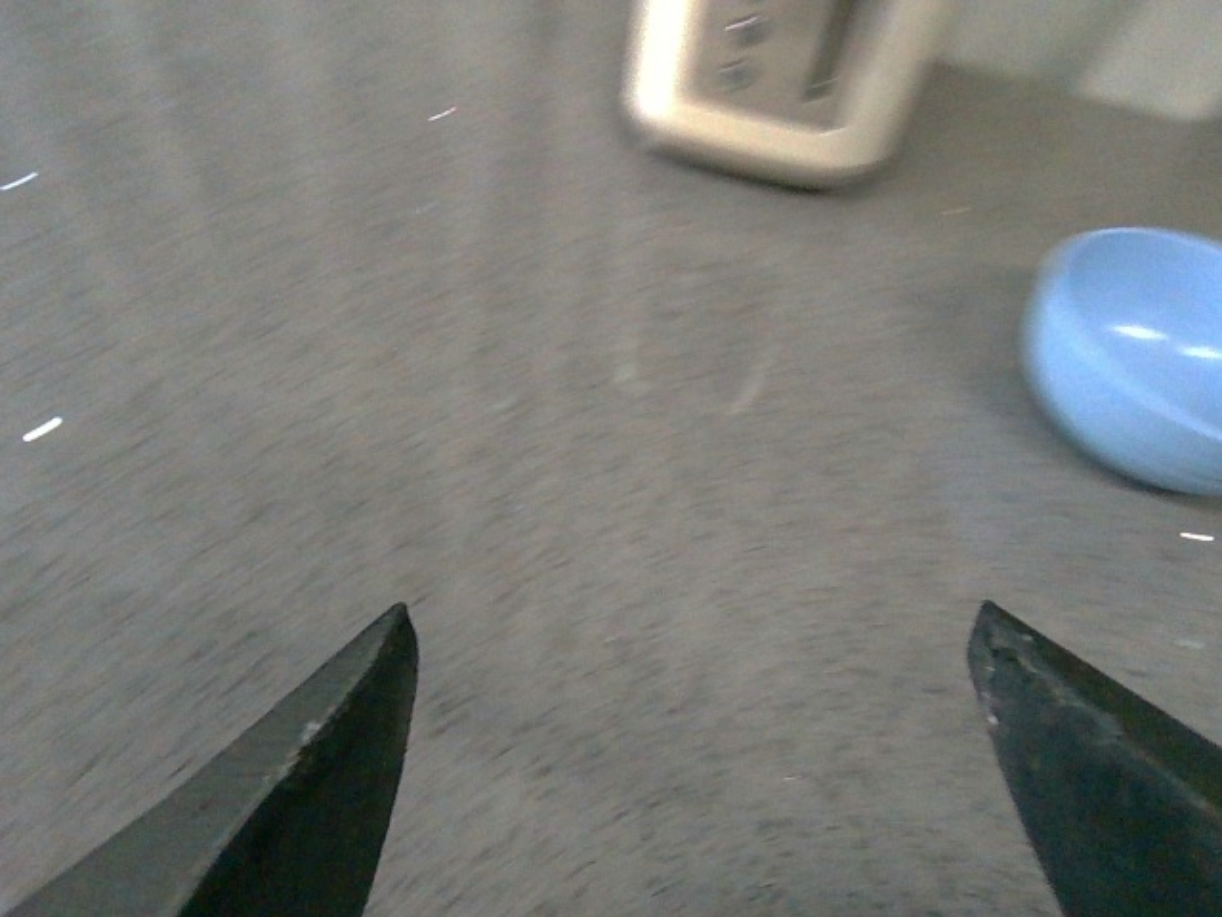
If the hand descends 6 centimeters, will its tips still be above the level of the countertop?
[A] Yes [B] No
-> A
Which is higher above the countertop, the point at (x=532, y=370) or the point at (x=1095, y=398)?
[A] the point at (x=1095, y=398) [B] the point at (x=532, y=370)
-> A
